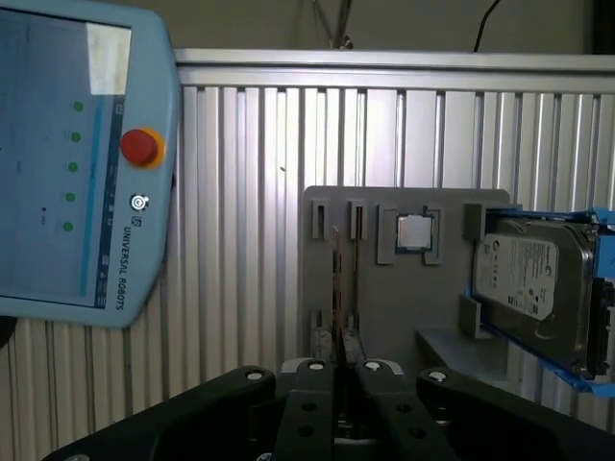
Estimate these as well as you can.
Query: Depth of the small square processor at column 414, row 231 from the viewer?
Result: Looks like 36.8 cm.
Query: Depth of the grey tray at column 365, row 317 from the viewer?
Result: Looks like 38.4 cm.
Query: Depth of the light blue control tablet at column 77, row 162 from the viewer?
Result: Looks like 34.6 cm.
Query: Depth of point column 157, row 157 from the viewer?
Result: Looks like 34.3 cm.
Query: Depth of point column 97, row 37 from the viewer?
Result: Looks like 33.6 cm.
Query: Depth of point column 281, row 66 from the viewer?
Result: Looks like 37.3 cm.
